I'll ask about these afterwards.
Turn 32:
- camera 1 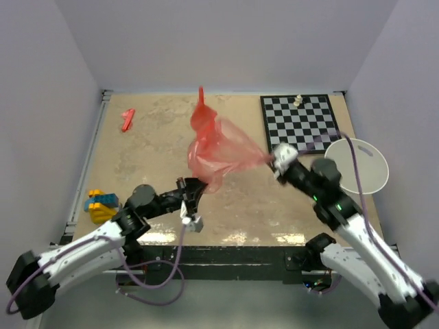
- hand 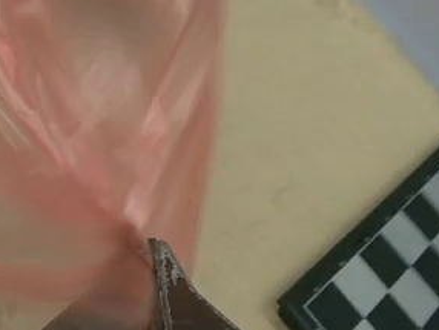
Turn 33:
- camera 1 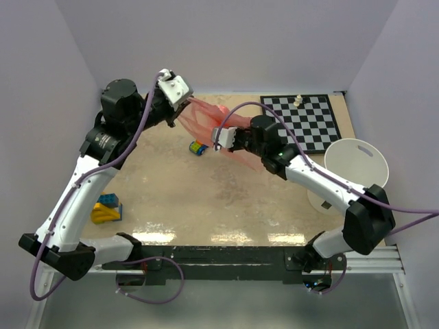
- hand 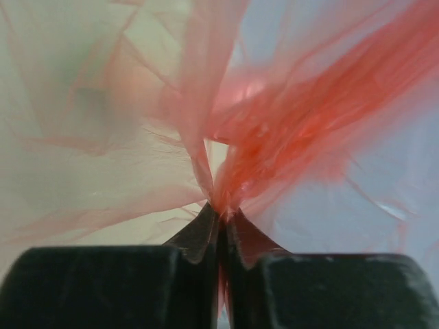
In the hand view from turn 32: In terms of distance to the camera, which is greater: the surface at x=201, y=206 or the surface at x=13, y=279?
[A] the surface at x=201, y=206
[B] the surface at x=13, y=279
[A]
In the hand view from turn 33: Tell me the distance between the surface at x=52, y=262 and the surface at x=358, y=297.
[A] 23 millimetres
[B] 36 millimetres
[B]
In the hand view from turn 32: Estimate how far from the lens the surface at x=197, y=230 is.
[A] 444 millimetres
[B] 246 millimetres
[A]
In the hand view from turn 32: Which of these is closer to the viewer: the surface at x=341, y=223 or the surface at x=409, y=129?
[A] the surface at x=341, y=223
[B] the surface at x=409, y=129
[A]
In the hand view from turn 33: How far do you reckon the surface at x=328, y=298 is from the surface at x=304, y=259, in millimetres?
5 millimetres.
